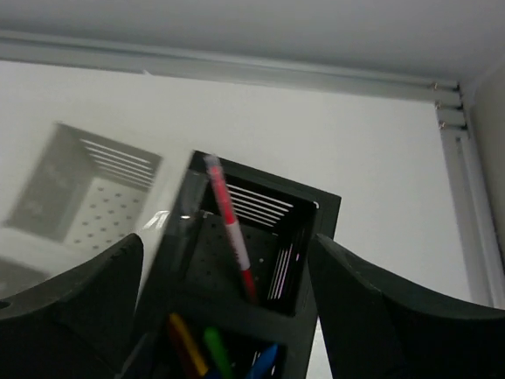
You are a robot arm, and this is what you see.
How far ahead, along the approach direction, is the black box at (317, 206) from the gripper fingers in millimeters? Still 63 millimeters.
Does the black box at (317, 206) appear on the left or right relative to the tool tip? Easy: right.
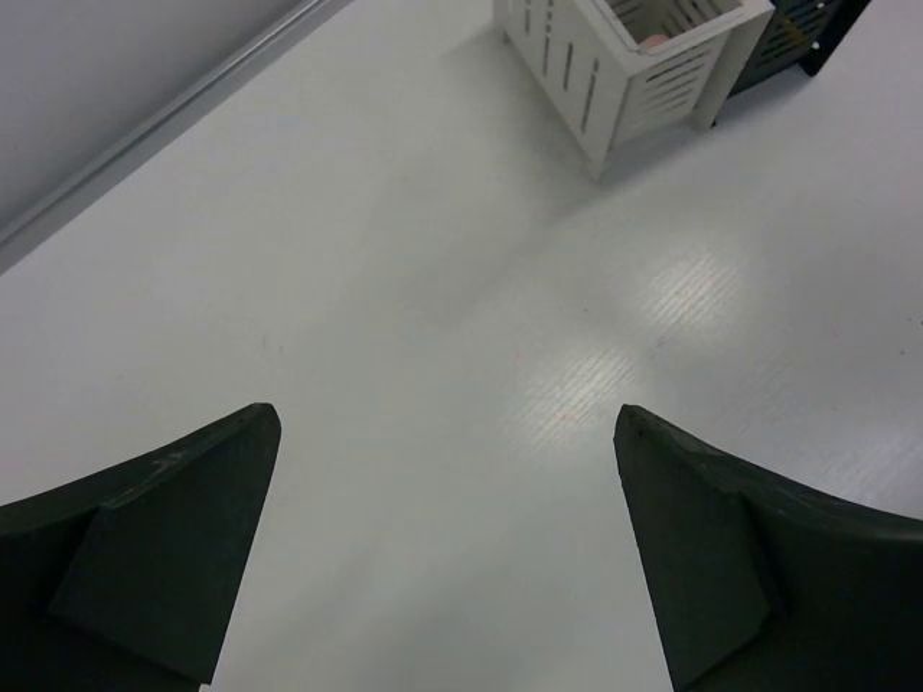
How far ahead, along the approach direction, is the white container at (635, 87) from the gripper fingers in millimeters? Still 291 millimeters.
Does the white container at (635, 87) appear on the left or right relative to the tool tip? Easy: right.
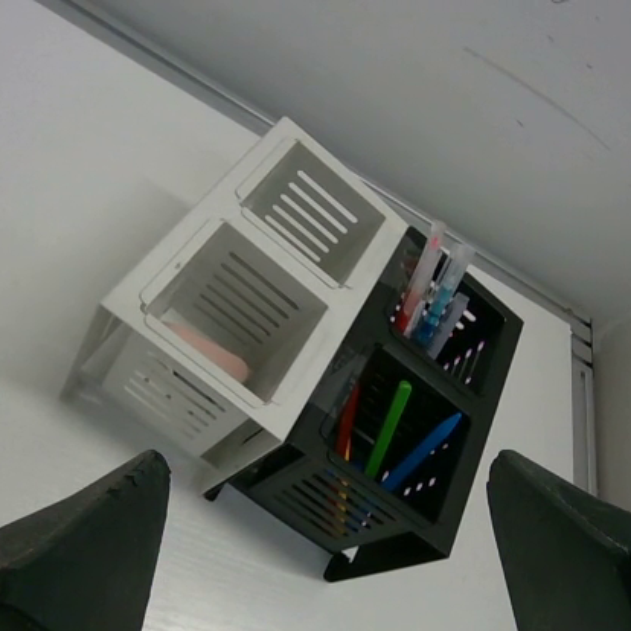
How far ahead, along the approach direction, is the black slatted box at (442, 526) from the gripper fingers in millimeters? Still 74 millimeters.
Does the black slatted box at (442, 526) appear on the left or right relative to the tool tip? Easy: right.
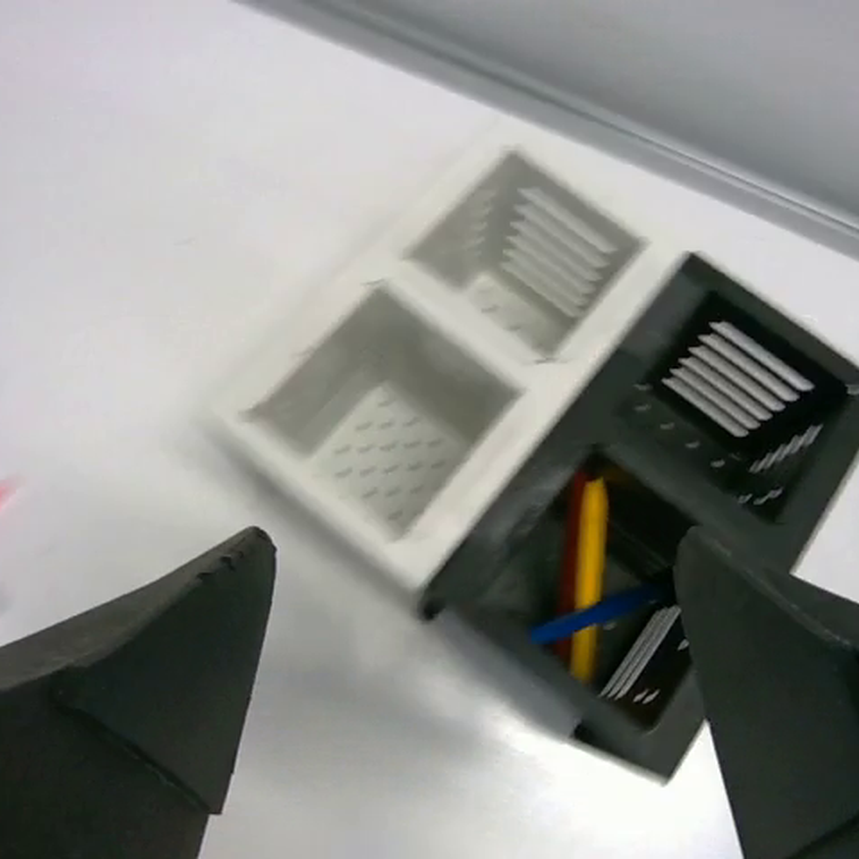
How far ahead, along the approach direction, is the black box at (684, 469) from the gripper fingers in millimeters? Still 88 millimeters.
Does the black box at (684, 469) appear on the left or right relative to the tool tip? Easy: right.
